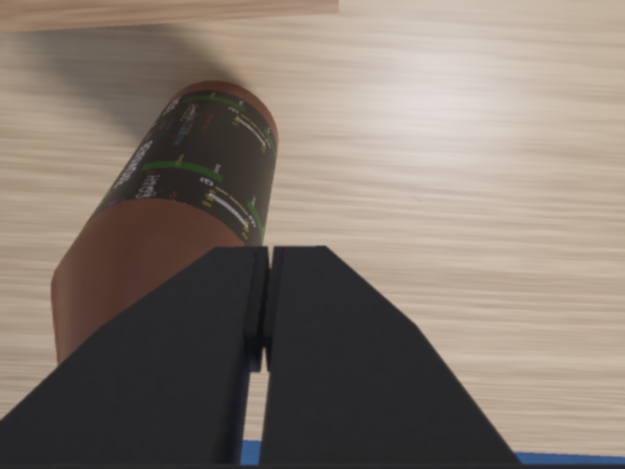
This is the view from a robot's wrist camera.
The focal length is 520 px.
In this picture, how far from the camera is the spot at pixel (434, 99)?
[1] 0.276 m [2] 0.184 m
[1] 0.276 m
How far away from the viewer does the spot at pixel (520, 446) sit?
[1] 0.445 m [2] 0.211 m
[1] 0.445 m
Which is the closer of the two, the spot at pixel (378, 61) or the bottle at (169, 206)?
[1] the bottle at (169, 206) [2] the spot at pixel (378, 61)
[1] the bottle at (169, 206)
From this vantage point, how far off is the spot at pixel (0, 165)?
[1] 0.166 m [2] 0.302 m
[2] 0.302 m
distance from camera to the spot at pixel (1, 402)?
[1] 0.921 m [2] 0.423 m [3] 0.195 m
[2] 0.423 m
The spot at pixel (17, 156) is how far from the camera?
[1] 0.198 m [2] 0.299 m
[2] 0.299 m
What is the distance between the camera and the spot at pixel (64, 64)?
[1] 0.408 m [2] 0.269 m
[2] 0.269 m
